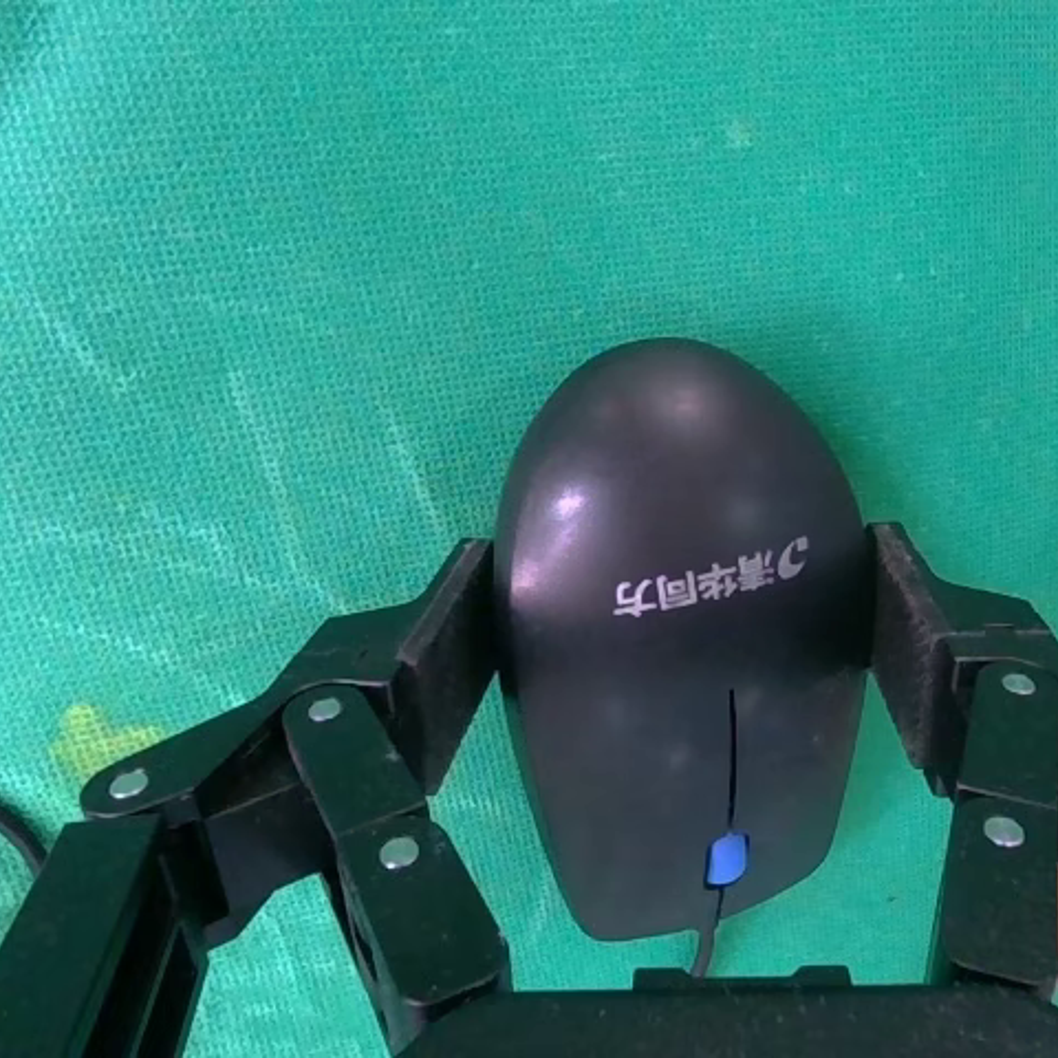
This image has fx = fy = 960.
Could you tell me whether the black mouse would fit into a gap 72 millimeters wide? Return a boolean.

True

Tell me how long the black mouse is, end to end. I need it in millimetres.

Approximately 94 millimeters.

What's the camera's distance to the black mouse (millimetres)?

Approximately 134 millimeters.

